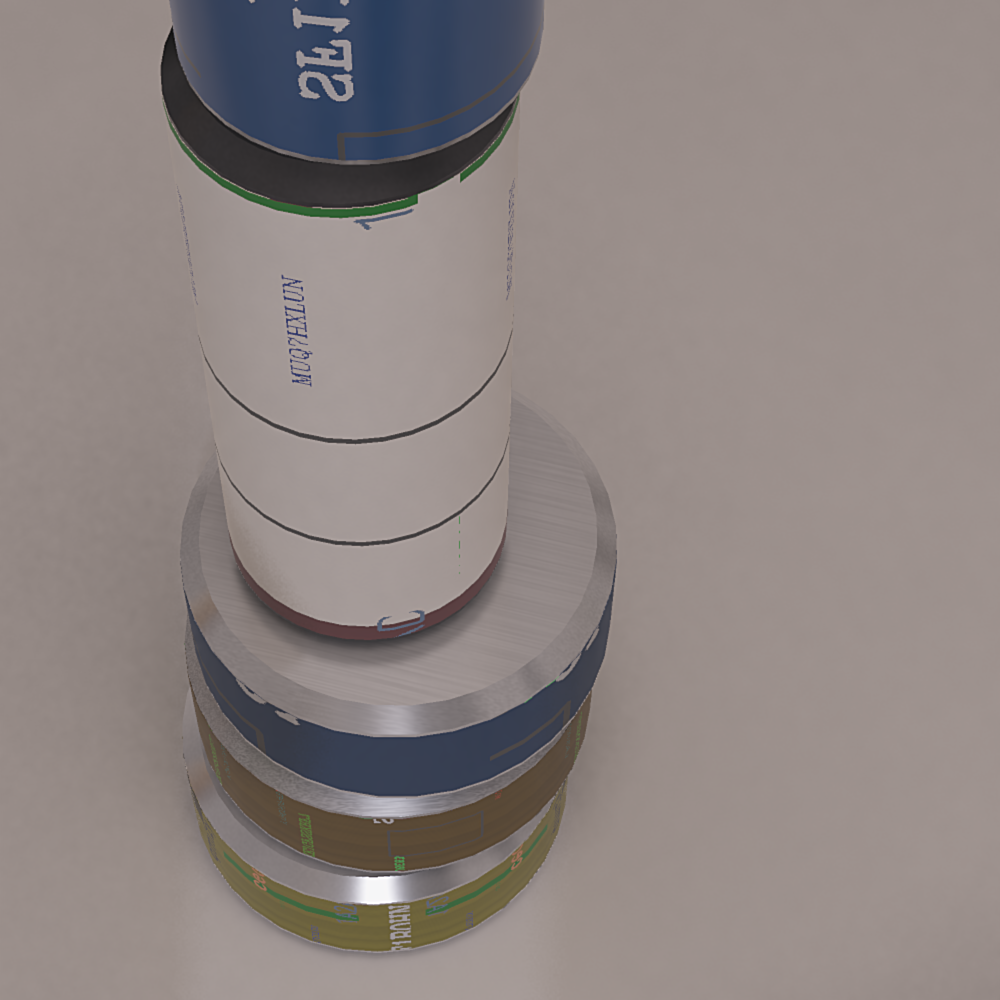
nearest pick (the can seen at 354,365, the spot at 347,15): The spot at 347,15.
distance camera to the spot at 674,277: 62.9 centimeters.
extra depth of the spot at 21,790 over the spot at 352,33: 23.7 centimeters.
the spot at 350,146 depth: 32.8 centimeters.
